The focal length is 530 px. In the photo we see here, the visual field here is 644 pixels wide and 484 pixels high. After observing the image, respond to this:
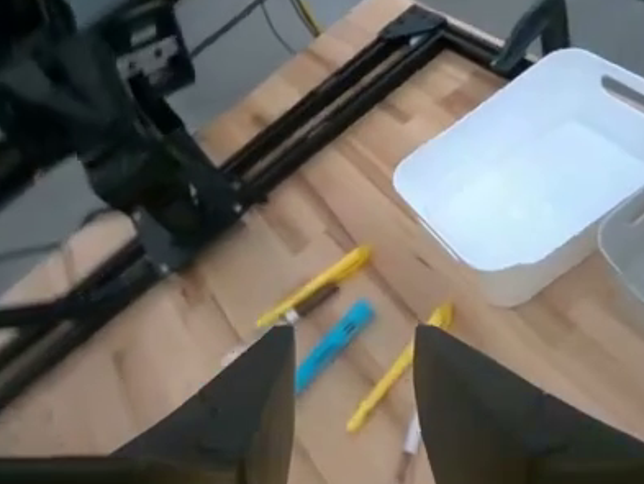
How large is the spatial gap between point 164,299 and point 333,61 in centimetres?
37.1

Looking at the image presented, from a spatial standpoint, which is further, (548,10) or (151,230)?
(151,230)

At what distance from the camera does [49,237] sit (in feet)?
2.444

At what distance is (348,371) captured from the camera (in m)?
0.462

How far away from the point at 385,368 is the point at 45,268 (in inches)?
20.24

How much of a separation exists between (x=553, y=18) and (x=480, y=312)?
32.0 centimetres

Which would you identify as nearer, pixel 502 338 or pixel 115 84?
pixel 115 84

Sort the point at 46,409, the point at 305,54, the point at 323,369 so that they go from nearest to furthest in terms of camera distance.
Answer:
the point at 323,369 → the point at 46,409 → the point at 305,54

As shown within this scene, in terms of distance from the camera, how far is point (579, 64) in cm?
45.3

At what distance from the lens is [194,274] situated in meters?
0.601

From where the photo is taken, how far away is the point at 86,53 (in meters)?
0.294

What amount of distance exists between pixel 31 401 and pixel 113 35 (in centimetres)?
45.9

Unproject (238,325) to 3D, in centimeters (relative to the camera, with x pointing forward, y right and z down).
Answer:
(53.7, -8.5, 8.5)

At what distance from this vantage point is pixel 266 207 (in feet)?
2.009

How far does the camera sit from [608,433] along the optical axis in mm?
65

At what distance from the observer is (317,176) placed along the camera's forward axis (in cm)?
60.6

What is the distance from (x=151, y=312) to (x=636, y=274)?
1.560 feet

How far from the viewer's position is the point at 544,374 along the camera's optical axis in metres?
0.399

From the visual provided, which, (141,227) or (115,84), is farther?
(141,227)

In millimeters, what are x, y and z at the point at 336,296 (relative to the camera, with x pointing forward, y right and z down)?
(509, 14, 52)

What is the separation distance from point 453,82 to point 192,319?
38.7 centimetres

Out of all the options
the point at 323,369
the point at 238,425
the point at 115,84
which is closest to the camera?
the point at 238,425

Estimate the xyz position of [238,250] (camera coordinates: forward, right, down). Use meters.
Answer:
(0.593, -0.094, 0.010)
